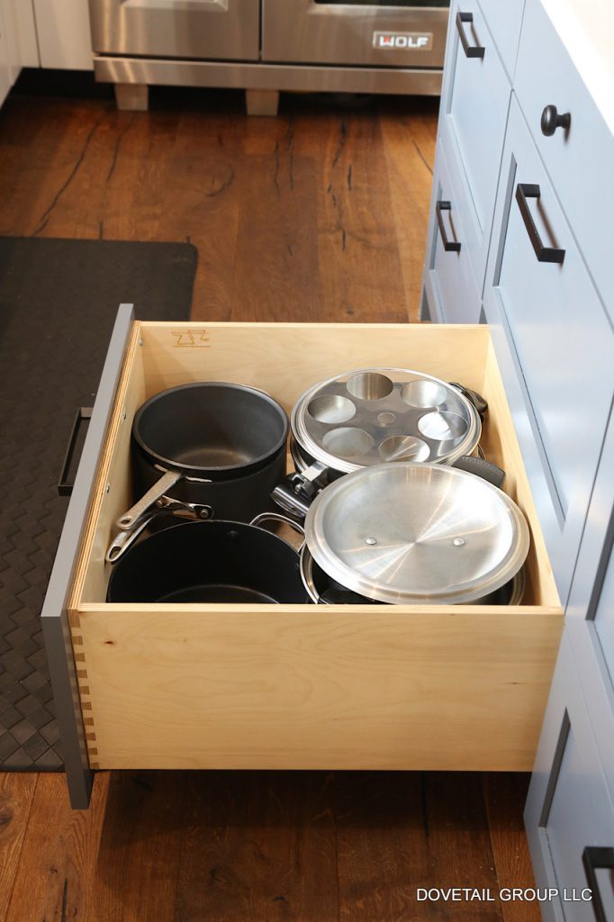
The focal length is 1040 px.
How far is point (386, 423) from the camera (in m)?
1.30
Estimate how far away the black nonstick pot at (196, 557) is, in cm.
121.6
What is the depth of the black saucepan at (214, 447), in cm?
132.7
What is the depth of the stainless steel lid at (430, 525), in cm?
110.8
